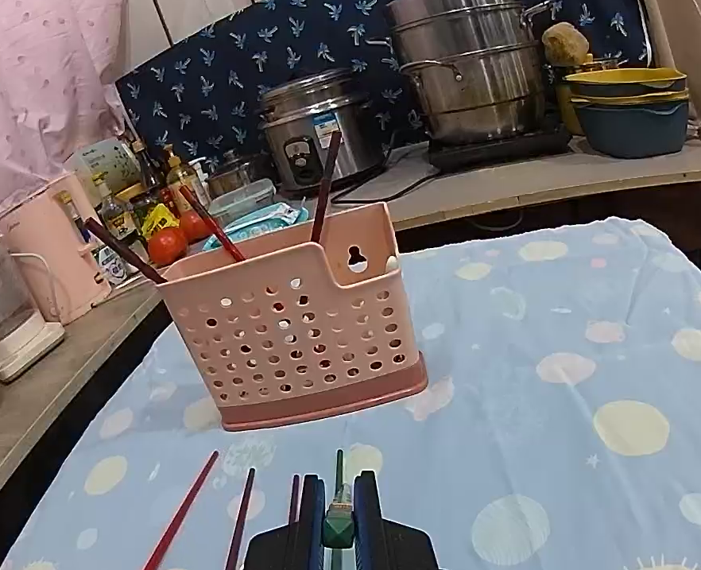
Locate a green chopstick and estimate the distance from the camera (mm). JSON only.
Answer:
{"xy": [338, 535], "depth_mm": 110}

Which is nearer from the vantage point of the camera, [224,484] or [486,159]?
[224,484]

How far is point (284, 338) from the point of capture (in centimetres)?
37.7

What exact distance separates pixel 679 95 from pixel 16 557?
3.613ft

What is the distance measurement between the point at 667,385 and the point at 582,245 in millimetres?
283

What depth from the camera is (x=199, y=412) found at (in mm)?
455

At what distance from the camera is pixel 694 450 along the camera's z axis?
0.247 metres

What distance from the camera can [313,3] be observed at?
1.138 metres

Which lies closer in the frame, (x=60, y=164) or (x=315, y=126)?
(x=315, y=126)

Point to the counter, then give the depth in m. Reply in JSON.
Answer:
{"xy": [617, 392], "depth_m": 0.317}

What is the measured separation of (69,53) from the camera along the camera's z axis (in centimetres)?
107.3

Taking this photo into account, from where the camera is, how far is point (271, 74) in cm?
125.3

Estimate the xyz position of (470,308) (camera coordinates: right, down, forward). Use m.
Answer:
(0.121, 0.021, 0.491)

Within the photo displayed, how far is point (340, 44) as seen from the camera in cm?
118.5

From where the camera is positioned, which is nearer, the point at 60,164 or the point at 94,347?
the point at 94,347

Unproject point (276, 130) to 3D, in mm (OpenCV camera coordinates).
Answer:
(-158, -343, 1044)

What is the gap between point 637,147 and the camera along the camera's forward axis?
73.2 cm

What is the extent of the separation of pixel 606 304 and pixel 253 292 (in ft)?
1.052

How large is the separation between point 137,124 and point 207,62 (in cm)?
30.8
